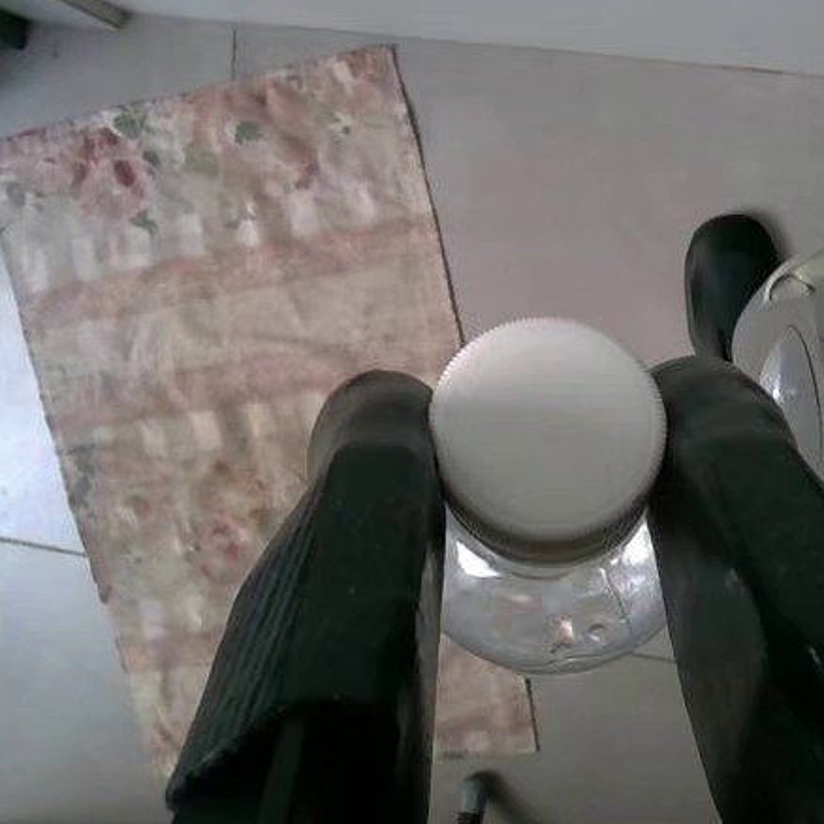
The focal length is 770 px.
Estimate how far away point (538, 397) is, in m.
0.08
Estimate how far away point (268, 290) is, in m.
0.68
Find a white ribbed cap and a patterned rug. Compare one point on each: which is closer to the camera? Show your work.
White ribbed cap: at (546, 411), depth ≈ 8.3 cm
Patterned rug: at (224, 249), depth ≈ 68.2 cm
Comparison: 8.3 < 68.2
Closer to the camera: white ribbed cap
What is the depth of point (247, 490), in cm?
72.1
